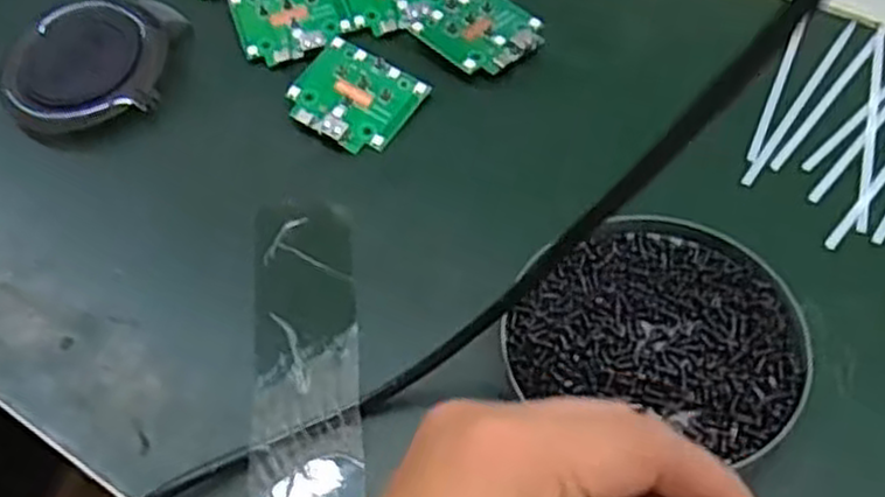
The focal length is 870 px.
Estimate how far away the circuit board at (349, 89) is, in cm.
43.2
